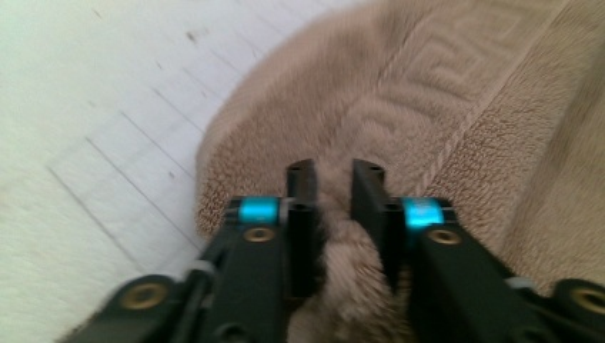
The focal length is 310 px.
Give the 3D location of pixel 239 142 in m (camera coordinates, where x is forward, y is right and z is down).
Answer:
(0.127, -0.026, -0.012)

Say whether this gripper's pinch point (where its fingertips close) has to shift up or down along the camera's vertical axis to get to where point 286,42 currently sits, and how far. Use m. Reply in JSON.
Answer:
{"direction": "up", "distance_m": 0.080}

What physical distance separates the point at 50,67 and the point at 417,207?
0.191 meters

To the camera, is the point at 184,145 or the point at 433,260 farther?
the point at 184,145

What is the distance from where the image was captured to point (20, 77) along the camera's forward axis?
0.156 metres

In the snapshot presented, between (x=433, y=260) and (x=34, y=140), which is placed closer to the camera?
(x=433, y=260)

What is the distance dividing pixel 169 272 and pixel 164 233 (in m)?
0.016

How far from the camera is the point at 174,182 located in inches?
5.50

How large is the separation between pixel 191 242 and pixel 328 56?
11.0cm

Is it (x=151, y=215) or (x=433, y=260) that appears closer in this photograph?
(x=433, y=260)

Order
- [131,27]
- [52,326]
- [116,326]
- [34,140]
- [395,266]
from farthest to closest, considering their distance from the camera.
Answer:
[131,27]
[34,140]
[52,326]
[395,266]
[116,326]

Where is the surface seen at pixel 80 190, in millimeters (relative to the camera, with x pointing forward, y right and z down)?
(134, -97, 8)

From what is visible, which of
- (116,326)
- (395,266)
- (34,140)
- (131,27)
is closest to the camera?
(116,326)

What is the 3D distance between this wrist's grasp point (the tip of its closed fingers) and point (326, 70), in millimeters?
71

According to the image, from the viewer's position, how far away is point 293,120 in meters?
0.139

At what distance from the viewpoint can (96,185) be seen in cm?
13.5

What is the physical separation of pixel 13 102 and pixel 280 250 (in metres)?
0.167

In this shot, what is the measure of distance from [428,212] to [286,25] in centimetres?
15.6

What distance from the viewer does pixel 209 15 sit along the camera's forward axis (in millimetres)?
187

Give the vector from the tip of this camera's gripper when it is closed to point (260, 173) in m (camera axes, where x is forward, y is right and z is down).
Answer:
(0.009, -0.026, -0.007)

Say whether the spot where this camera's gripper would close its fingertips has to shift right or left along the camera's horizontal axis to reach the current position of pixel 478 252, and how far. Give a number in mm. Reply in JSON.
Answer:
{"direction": "right", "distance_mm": 27}

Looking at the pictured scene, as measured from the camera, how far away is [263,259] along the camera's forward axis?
2.46 inches

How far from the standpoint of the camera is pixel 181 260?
12.5cm

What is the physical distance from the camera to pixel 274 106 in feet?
0.460

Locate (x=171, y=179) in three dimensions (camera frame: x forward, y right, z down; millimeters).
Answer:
(140, -59, 3)

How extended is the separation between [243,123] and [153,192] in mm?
51

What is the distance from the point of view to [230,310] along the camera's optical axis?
50mm
